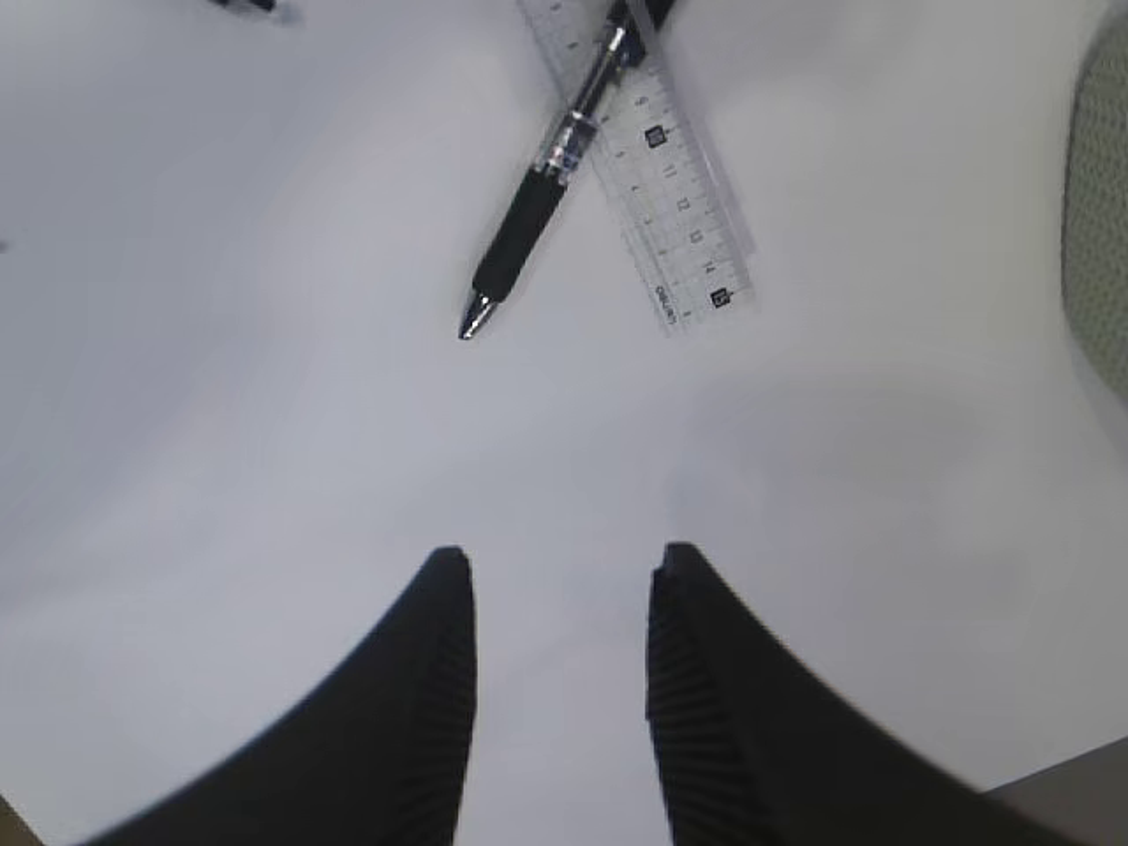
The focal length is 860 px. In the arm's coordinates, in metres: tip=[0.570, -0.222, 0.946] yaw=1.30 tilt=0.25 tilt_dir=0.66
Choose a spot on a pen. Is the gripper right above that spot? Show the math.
Pen: pixel (557, 159)
Spot straight below the gripper: (440, 198)
Error right in the image: about 0.032 m
Error up in the image: about 0.012 m
Image right, in the arm's axes = (cos(yaw), sin(yaw)) = (cos(1.30), sin(1.30)) = (0.267, 0.964)
Image up, in the arm's axes = (-sin(yaw), cos(yaw)) = (-0.964, 0.267)
Move = error right * image right + error up * image up = 0.032 * (0.267, 0.964) + 0.012 * (-0.964, 0.267) = (-0.003, 0.034) m
New position = tip + move = (0.570, -0.222) + (-0.003, 0.034) = (0.567, -0.188) m
Distance to move = sqrt((-0.003)^2 + 0.034^2) = 0.034 m
Lined up (within 0.02 m)? 0.034 >= 0.02, so no
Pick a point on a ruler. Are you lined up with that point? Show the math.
Ruler: pixel (688, 238)
Spot straight below the gripper: (440, 198)
Error right in the image: about 0.067 m
Error up in the image: about -0.010 m
Image right, in the arm's axes = (cos(yaw), sin(yaw)) = (cos(1.30), sin(1.30)) = (0.267, 0.964)
Image up, in the arm's axes = (-sin(yaw), cos(yaw)) = (-0.964, 0.267)
Move = error right * image right + error up * image up = 0.067 * (0.267, 0.964) + (-0.010) * (-0.964, 0.267) = (0.028, 0.062) m
New position = tip + move = (0.570, -0.222) + (0.028, 0.062) = (0.598, -0.160) m
Distance to move = sqrt(0.028^2 + 0.062^2) = 0.068 m
Lined up (within 0.02 m)? 0.068 >= 0.02, so no
